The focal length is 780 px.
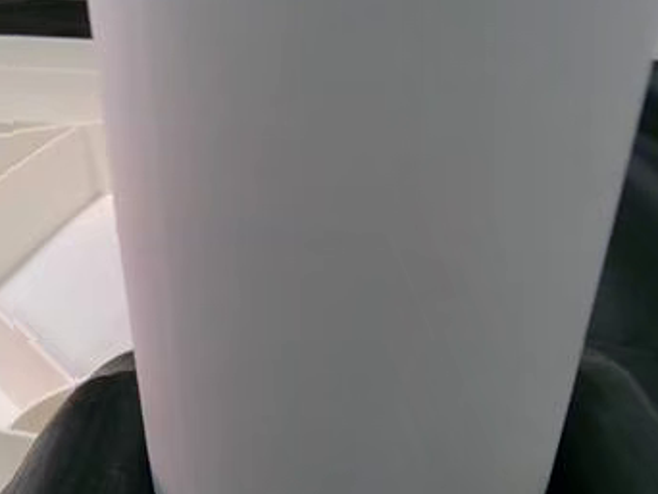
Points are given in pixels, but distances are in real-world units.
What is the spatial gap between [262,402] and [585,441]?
0.028 m

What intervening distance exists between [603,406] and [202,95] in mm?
42

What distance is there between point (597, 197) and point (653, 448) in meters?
0.022

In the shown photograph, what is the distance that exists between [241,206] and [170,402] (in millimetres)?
16

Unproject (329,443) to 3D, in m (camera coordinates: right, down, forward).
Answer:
(0.000, 0.014, 0.054)

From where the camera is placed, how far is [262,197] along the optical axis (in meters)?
0.051

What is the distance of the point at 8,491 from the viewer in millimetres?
63

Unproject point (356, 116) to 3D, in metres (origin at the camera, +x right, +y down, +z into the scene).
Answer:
(0.002, -0.008, 0.050)

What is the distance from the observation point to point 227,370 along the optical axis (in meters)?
0.053

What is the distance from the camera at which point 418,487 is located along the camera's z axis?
5.5 centimetres

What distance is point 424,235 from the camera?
51mm

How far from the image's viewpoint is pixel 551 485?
0.211 ft

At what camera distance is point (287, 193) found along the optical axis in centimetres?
5.1

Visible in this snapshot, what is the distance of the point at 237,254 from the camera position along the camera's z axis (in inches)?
2.04

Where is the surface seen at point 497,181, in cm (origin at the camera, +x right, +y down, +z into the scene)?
(1.1, -0.4, 5.2)

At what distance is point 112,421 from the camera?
0.064m
